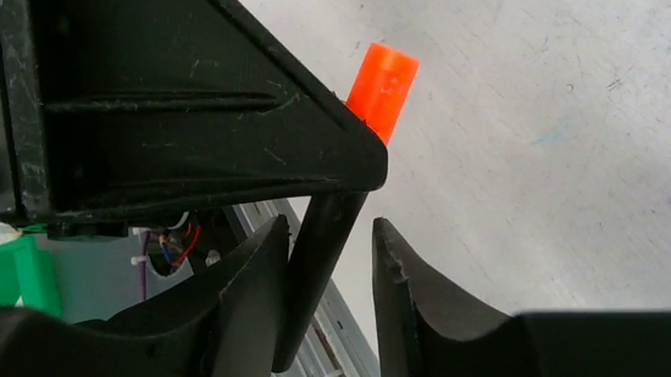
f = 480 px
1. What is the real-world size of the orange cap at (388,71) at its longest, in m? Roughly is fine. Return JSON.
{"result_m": 0.02}
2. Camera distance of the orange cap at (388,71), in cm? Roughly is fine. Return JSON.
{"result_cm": 12}
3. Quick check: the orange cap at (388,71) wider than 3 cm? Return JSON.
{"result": false}
